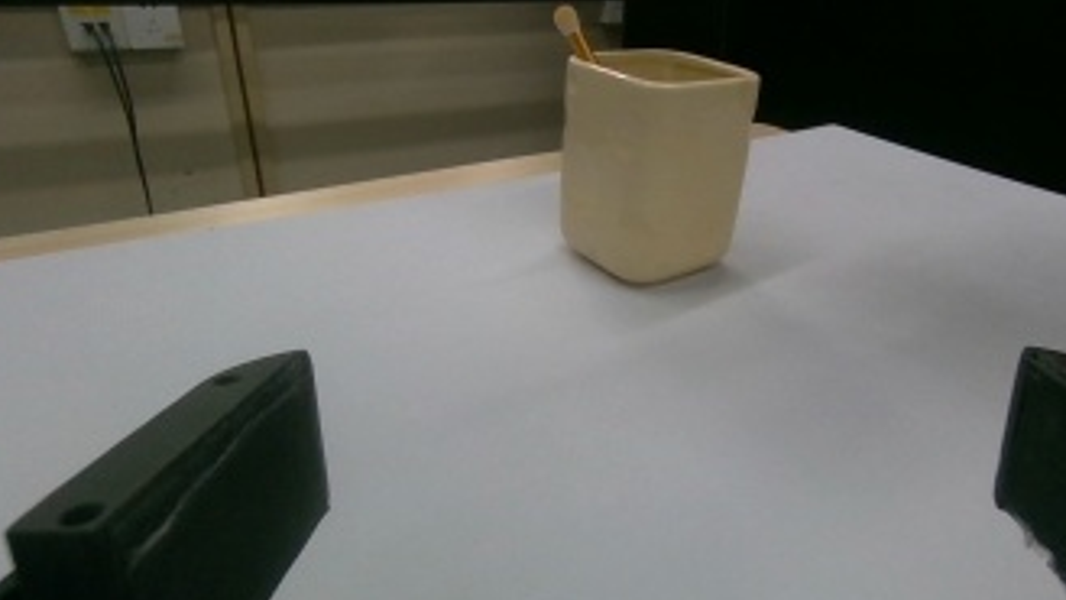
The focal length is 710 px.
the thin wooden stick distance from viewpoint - 36.8 centimeters
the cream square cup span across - 9.5 centimeters
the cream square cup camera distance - 34.9 centimeters
